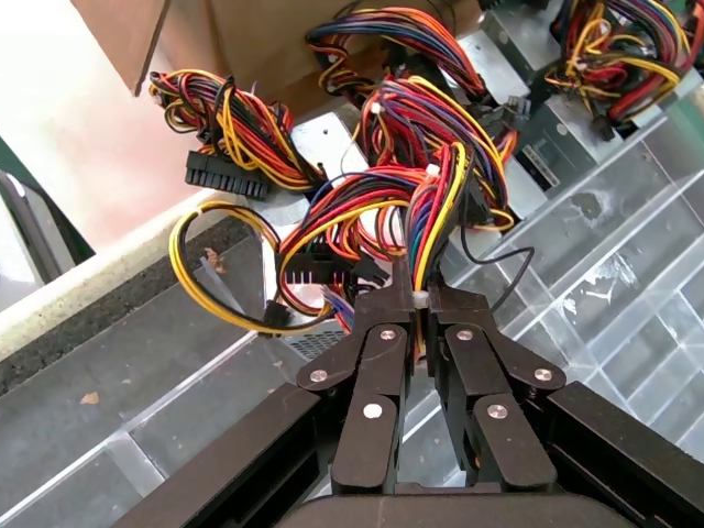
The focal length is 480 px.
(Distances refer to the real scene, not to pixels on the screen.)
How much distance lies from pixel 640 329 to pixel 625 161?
0.206 meters

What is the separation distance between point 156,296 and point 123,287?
42mm

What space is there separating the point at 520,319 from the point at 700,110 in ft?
1.058

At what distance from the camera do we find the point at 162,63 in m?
0.530

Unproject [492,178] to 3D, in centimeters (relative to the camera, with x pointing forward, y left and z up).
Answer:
(29.1, -8.7, 5.3)

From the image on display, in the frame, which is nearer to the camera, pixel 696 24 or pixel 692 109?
pixel 696 24

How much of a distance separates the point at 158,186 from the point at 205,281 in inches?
6.42

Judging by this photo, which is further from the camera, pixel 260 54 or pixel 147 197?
pixel 147 197

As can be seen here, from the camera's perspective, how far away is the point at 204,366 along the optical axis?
0.444m

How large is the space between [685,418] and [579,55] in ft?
1.396

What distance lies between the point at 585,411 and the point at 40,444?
459mm

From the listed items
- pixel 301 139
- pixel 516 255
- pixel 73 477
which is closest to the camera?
pixel 301 139

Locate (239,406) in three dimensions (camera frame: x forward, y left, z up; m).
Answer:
(0.442, 0.102, -0.130)

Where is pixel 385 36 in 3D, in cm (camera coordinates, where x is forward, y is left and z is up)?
(33.2, -2.4, 15.7)

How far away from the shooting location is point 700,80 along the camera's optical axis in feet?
1.319

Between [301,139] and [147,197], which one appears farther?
[147,197]

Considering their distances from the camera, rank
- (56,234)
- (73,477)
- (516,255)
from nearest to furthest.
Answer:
(73,477), (516,255), (56,234)

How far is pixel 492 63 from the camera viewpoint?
0.370 metres

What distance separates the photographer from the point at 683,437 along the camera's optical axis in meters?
0.499

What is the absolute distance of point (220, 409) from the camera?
1.441 feet

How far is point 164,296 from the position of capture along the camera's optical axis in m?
0.449

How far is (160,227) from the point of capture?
381 mm

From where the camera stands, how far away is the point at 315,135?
0.335 meters
